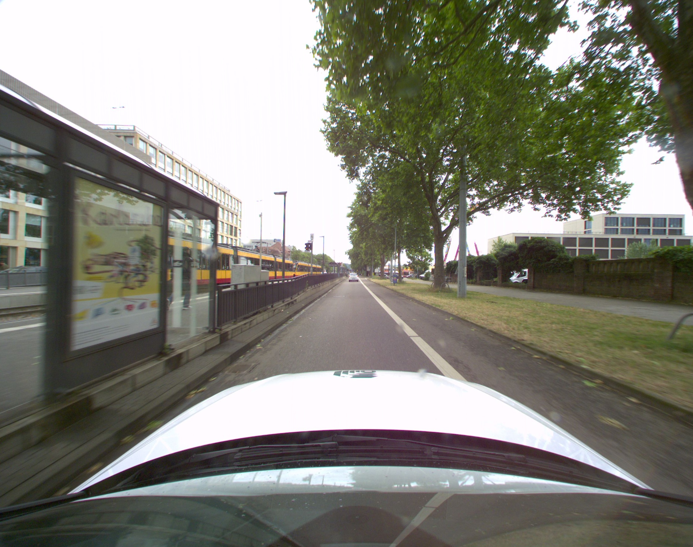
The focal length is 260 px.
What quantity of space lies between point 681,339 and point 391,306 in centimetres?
819

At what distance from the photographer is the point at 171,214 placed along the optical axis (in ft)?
13.0

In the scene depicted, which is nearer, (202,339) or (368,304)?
(202,339)

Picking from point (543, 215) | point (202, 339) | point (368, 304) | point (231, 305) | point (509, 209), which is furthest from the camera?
point (509, 209)

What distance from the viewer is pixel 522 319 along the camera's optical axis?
25.8 ft

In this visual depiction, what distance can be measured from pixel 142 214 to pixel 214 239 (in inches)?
72.1

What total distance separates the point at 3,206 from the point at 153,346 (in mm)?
40479

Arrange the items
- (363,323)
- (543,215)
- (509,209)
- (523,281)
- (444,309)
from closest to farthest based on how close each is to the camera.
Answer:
1. (363,323)
2. (444,309)
3. (543,215)
4. (509,209)
5. (523,281)

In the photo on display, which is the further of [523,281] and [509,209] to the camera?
[523,281]

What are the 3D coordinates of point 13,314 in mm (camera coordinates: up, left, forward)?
(-1388, 11115, 8525)

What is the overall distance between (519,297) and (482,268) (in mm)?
17037

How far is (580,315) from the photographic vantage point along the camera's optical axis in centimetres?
900

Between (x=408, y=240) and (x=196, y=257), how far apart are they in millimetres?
31907

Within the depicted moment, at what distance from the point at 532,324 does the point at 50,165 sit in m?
9.52

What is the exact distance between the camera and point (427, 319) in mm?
8569

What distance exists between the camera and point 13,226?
27.5 m

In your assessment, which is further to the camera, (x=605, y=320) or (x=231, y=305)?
(x=605, y=320)

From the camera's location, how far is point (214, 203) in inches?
198

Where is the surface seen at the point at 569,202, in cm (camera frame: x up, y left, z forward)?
(439, -1394, 1653)

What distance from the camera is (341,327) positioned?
7364mm

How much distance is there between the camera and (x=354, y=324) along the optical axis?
7.88m

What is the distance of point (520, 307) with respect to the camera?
10.9 metres

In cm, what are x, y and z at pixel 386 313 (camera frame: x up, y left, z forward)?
(-155, -133, 987)
